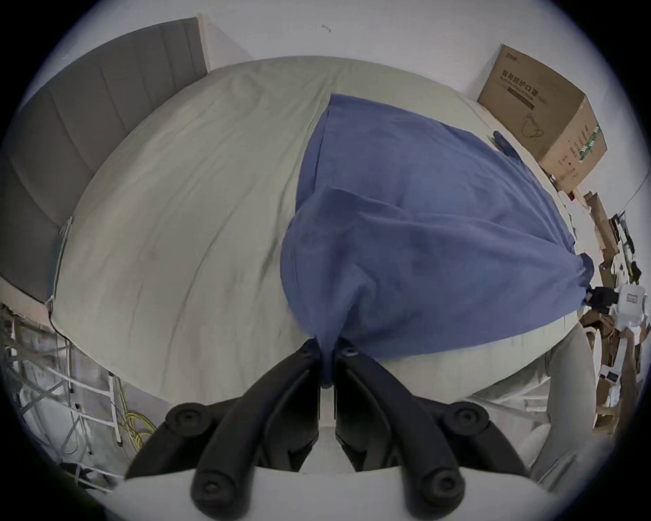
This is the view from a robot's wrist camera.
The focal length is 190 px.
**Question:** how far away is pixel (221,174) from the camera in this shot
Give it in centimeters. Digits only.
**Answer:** 17.0

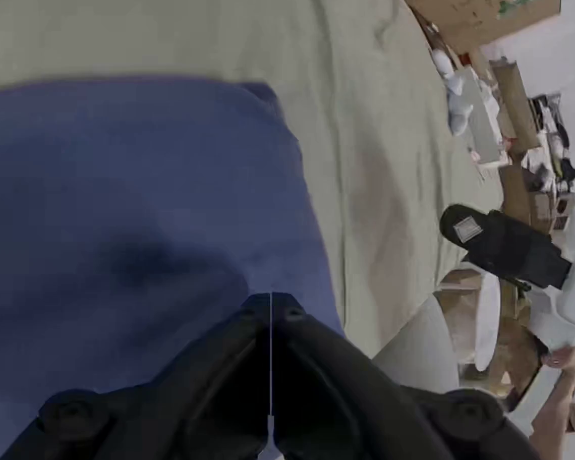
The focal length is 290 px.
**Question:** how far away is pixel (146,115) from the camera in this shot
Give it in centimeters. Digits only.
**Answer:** 12.9

